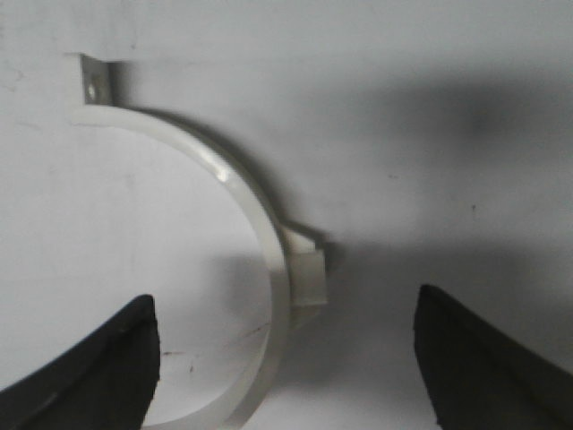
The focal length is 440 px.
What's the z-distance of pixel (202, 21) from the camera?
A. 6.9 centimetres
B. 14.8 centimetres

B

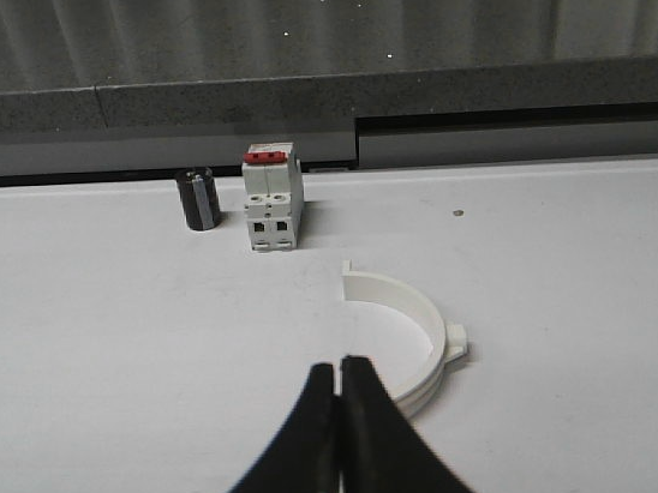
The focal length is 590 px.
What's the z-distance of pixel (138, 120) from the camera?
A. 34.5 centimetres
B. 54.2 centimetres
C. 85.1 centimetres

B

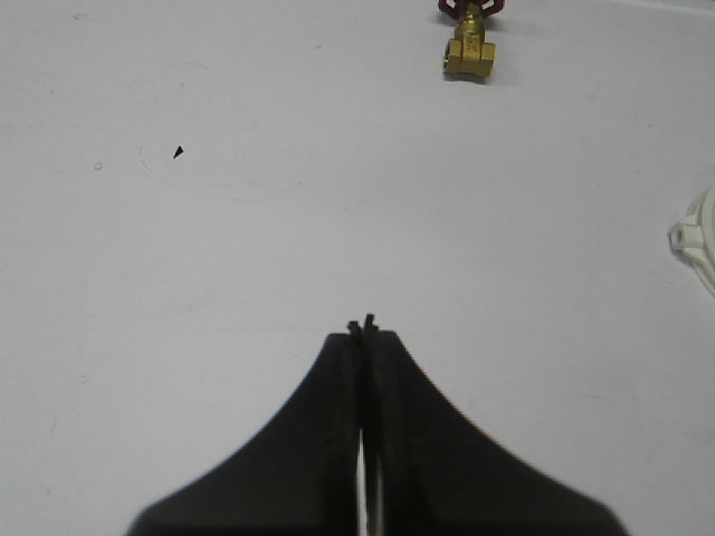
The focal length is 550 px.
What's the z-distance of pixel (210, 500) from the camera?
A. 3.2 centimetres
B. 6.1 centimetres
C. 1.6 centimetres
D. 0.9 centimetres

B

